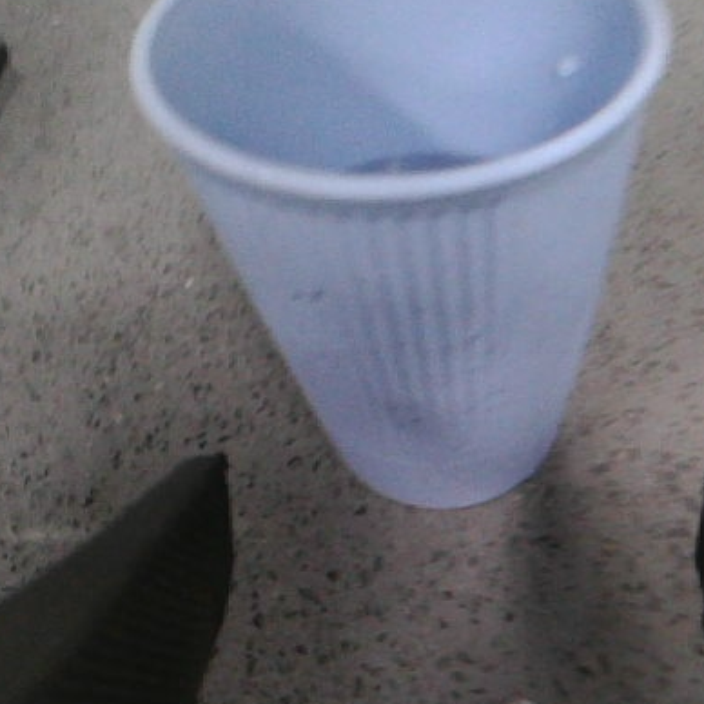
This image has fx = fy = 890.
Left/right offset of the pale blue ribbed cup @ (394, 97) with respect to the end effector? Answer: 18 millimetres left
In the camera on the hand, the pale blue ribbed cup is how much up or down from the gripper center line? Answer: 40 millimetres up
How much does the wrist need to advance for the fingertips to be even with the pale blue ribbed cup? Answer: 89 millimetres
